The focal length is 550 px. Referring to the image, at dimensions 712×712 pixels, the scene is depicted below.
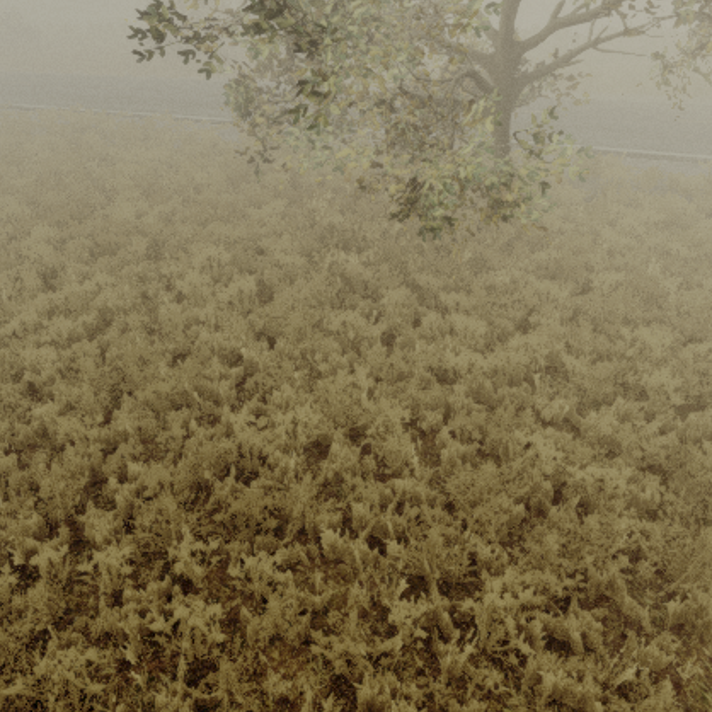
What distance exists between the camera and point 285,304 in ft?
28.3

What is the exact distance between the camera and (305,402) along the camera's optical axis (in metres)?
6.97

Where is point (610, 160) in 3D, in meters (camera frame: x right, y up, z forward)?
(6.52, 5.06, 13.78)

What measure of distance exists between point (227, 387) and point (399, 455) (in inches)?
93.5

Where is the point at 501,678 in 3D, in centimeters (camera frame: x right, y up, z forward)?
(113, -249, 466)

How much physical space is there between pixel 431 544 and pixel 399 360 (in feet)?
8.55

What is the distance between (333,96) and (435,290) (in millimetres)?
3933

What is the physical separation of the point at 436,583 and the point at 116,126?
62.6 ft

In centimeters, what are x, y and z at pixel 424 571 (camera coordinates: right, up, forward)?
(61, -192, 526)

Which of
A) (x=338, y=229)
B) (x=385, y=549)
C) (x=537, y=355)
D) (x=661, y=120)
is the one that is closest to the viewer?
(x=385, y=549)

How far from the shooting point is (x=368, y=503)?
5521 millimetres

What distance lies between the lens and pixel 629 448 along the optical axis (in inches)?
243

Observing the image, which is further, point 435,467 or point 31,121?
point 31,121

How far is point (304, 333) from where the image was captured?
796 cm

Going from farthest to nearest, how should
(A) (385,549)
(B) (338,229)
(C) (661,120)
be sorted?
(C) (661,120) → (B) (338,229) → (A) (385,549)

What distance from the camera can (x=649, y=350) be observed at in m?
7.49

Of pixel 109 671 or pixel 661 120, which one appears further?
pixel 661 120

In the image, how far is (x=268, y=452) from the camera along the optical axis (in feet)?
20.3

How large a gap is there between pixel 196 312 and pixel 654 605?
6661 mm

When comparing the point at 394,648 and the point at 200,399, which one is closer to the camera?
the point at 394,648

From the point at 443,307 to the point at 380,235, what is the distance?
285 cm

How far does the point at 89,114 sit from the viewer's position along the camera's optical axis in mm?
17817

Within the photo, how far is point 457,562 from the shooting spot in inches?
199
